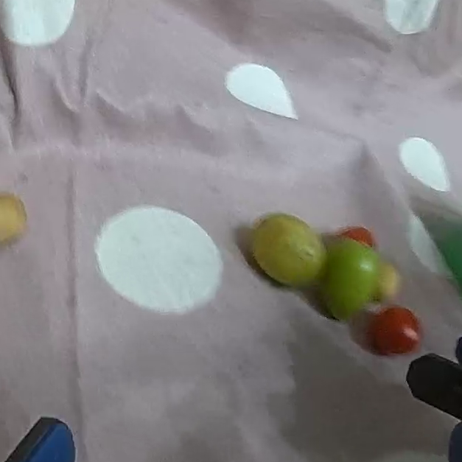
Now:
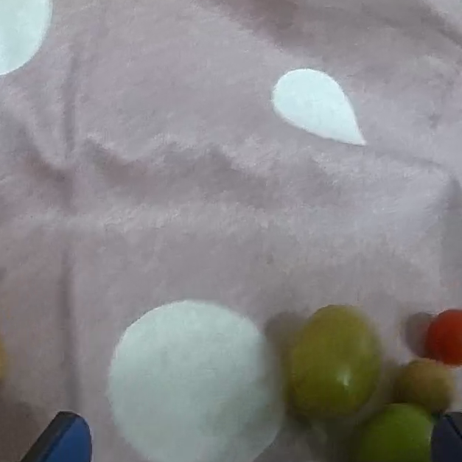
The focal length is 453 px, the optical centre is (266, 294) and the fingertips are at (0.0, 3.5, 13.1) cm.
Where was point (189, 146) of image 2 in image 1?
[162, 106]
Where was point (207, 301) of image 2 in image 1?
[168, 208]
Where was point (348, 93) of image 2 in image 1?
[285, 83]
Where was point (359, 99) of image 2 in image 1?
[294, 87]
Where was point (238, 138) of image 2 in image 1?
[197, 104]
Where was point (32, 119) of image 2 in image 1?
[58, 75]
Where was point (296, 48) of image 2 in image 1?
[245, 46]
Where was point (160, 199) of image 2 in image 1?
[139, 139]
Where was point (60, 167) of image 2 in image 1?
[74, 110]
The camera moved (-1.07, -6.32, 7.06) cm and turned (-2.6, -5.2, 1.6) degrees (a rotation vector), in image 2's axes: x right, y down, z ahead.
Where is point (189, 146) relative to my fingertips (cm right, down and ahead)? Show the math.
Same point in image 1: (162, 106)
Lens distortion: too large to triangulate
Depth ≈ 18.6 cm
Right of the camera ≈ -3.3 cm
Down from the camera ≈ -6.4 cm
From the fingertips = (right, down, depth) - fingertips = (-3.3, -6.4, 18.6) - (0.0, 3.5, 13.1) = (-3.3, -9.9, 5.5) cm
Is that point where the fingertips would close? no
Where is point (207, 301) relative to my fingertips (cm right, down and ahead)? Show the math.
Same point in image 1: (168, 208)
Lens distortion: small
Without the rotation = (168, 208) rotated by (2.6, 5.2, -1.6) degrees = (207, 190)
Shift in y = 190 - 301 = -111 px
Pixels from centre = 190 - 294 = -104 px
Depth = (focal length · move down - pixels from centre · move ahead) / shift = (453 · (-6.32) - (-104) · 7.06) / (-111) = (-2862.96 - (-734.24)) / (-111) = -2128.72 / (-111) = 19.2 cm
Right of the camera = (x - centre x) · depth / focal length = (207 - 266) · 19.2 / 453 = -2.5 cm
Down from the camera = (y - centre y) · depth / focal length = (301 - 294) · 19.2 / 453 = 0.3 cm
From the fingertips = (right, down, depth) - fingertips = (-2.5, 0.3, 19.2) - (0.0, 3.5, 13.1) = (-2.5, -3.2, 6.1) cm
Is that point where the fingertips would close? no
